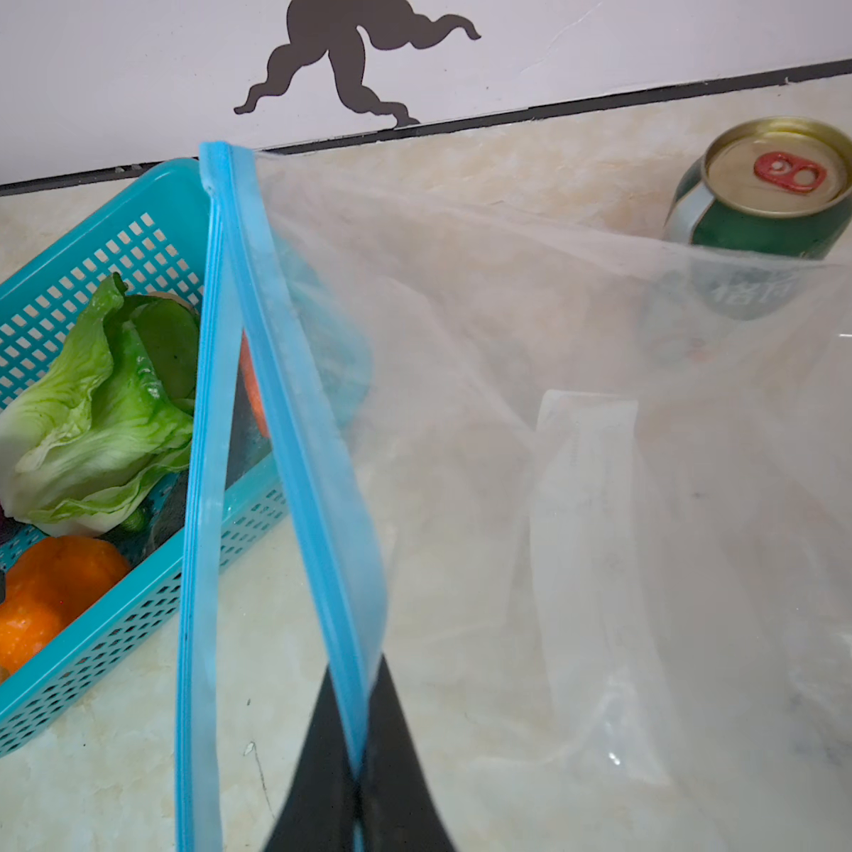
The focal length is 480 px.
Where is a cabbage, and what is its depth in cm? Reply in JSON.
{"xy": [89, 436], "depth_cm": 27.8}
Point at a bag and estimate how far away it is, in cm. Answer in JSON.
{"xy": [671, 483], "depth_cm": 26.3}
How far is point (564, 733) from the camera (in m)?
0.231
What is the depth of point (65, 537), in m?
0.291
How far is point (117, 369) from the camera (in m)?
0.285
